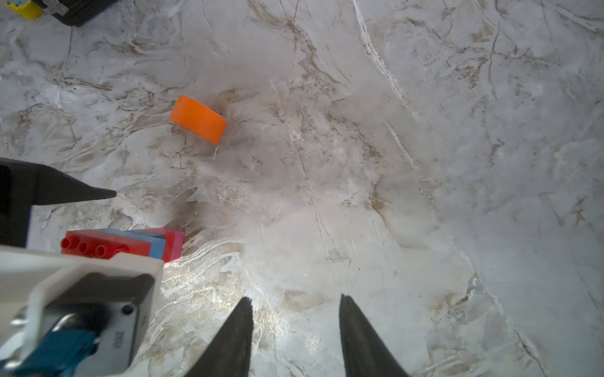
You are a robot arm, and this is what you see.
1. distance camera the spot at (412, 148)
~26.3 centimetres
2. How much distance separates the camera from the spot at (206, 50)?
~29.7 centimetres
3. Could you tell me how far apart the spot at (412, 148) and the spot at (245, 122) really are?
~21.6 centimetres
